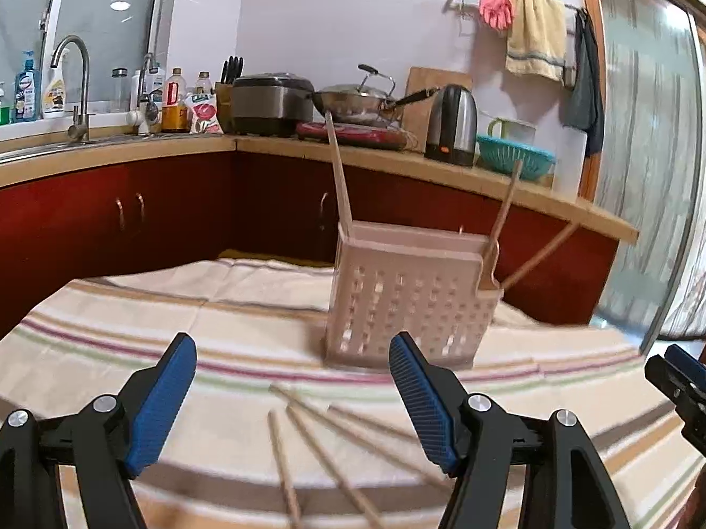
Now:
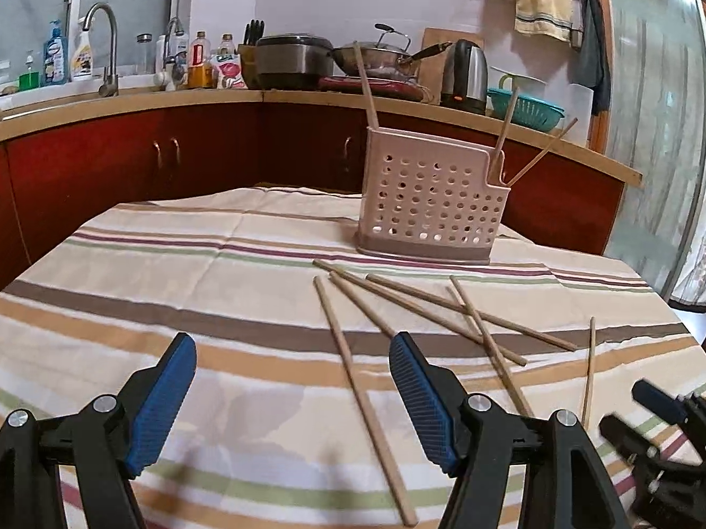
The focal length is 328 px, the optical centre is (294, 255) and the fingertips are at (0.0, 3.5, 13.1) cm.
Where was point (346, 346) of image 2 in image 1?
[297, 506]
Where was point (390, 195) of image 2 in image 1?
[362, 311]
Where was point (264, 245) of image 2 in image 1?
[219, 359]
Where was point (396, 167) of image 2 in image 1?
[369, 281]
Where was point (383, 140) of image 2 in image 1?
[355, 252]
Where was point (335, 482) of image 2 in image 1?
out of view
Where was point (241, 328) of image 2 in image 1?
[188, 477]
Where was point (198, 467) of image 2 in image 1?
out of view
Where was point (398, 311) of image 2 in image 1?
[361, 455]
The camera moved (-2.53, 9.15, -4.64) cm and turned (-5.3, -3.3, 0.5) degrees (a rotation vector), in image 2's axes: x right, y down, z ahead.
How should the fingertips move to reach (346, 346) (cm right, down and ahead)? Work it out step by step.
Match in image 1: (297, 506)
Lens distortion: too large to triangulate
Depth ~ 24.4 cm
Right of the camera ~ 4.1 cm
Down from the camera ~ 7.1 cm
Offset = (right, down, depth) - fingertips = (4.1, 7.1, 24.4) - (0.0, 3.5, 13.1) = (4.1, 3.6, 11.3) cm
Between the fingers? no
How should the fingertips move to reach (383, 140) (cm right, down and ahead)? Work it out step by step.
Match in image 1: (355, 252)
Lens distortion: too large to triangulate
Depth ~ 32.0 cm
Right of the camera ~ 9.3 cm
Down from the camera ~ -12.0 cm
Offset = (right, down, depth) - fingertips = (9.3, -12.0, 32.0) - (0.0, 3.5, 13.1) = (9.3, -15.5, 18.9) cm
Between the fingers? no
